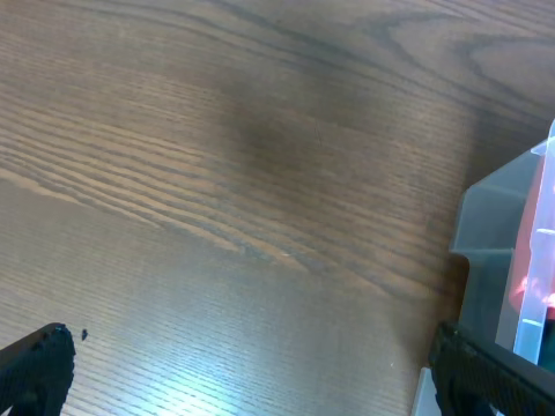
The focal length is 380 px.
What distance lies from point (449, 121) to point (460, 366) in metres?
0.343

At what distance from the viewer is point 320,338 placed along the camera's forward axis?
334 mm

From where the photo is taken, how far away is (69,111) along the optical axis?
35.5cm

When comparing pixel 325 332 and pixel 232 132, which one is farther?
pixel 232 132

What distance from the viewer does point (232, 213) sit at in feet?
1.140

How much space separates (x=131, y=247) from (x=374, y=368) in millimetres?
240

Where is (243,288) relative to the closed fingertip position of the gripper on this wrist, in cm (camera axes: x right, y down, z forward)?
(-2.1, 3.8, 24.1)

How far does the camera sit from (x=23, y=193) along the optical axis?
0.337 meters

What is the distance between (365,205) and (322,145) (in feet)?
0.230

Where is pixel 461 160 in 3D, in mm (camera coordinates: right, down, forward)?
(173, -45, 372)

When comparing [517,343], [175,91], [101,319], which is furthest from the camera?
[175,91]

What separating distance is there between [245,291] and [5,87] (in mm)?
318

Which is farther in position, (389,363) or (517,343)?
(389,363)

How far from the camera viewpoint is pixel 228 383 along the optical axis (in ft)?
1.052

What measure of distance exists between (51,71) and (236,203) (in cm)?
23.5

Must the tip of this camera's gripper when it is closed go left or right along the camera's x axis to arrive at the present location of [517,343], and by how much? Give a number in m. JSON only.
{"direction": "right", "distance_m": 0.137}

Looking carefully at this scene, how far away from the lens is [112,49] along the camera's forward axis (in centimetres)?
36.9

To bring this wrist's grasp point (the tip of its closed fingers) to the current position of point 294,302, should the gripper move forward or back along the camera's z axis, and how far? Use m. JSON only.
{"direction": "forward", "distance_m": 0.243}

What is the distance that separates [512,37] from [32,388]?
48.2cm

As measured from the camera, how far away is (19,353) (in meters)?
0.072

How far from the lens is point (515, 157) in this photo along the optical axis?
1.236ft

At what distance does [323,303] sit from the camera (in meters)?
0.339

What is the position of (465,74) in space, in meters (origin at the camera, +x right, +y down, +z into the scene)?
(0.185, -0.132, 0.388)

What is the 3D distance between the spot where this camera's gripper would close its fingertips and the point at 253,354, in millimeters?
251

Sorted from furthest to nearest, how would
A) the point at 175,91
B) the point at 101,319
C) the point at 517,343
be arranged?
1. the point at 175,91
2. the point at 101,319
3. the point at 517,343

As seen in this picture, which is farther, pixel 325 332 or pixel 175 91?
pixel 175 91

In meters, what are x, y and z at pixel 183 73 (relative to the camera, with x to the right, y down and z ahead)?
(-0.095, -0.135, 0.369)
